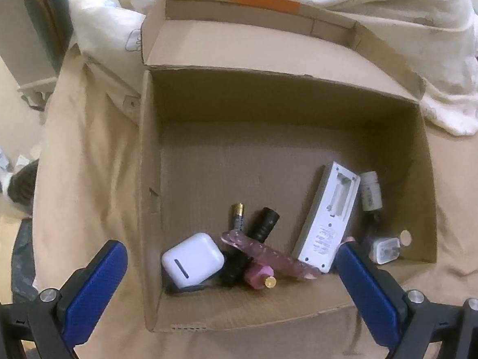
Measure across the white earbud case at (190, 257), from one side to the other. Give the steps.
Physical size ≈ 4.3 cm
Opposite edges: (180, 242), (205, 280)
Size in the image = √((205 − 180)² + (280 − 242)²) = 45 px
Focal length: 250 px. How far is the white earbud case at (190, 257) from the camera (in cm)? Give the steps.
Depth = focal length × physical size ÷ size in the image = 250 × 4.3 ÷ 45 = 23.9 cm
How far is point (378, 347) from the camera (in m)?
0.217
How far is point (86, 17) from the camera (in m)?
0.208
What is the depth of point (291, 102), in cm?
23.2
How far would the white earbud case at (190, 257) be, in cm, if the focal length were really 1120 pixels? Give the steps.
Depth = focal length × physical size ÷ size in the image = 1120 × 4.3 ÷ 45 = 107.0 cm
